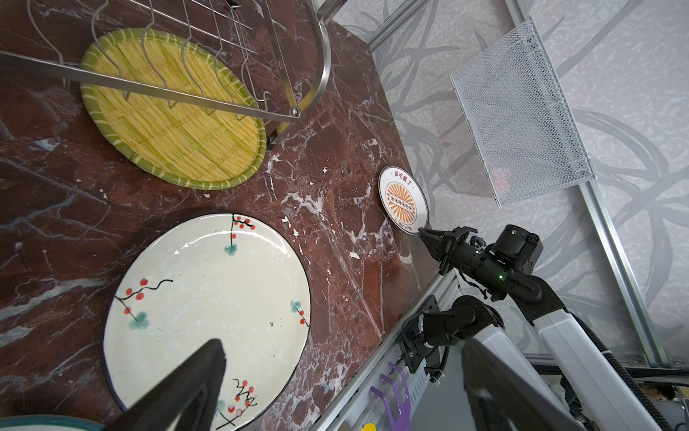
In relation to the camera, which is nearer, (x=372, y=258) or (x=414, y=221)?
(x=372, y=258)

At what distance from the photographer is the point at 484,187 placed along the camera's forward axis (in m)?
0.703

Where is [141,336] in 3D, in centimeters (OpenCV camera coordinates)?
(-16.7, 9.4, 19.9)

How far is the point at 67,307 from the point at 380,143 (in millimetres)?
618

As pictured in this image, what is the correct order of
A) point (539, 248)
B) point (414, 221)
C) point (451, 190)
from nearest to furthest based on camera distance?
point (539, 248)
point (414, 221)
point (451, 190)

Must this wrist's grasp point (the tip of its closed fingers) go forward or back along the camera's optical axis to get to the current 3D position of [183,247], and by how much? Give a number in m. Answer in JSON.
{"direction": "forward", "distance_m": 0.144}

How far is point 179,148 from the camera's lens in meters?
0.263

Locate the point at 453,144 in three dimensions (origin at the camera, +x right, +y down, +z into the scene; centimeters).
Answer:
(33.6, -20.0, 73.7)

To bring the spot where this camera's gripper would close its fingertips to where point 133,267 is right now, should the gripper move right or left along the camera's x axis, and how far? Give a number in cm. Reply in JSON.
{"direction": "left", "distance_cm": 17.4}

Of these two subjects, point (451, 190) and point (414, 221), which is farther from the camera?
point (451, 190)

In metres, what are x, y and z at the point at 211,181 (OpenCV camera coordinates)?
(-0.148, -0.035, 0.270)

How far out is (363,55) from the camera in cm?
73.9

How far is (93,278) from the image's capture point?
0.646 ft

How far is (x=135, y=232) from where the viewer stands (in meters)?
0.225

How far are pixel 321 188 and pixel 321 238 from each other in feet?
0.280

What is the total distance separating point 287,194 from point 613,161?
72.3 centimetres

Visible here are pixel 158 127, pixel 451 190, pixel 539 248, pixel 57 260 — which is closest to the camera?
pixel 57 260

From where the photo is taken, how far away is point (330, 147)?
482 mm

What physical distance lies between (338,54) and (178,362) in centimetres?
66.3

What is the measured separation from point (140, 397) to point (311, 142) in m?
0.377

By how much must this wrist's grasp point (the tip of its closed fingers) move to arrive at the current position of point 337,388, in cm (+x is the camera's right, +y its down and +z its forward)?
(-0.7, 17.9, 24.7)

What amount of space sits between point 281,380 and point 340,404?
11.6cm

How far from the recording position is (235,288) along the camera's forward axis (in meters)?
0.270

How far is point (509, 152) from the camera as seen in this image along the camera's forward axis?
639 millimetres

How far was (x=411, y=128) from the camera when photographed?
0.803m

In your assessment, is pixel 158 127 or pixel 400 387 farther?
pixel 400 387

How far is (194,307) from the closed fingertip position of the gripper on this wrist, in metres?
0.206
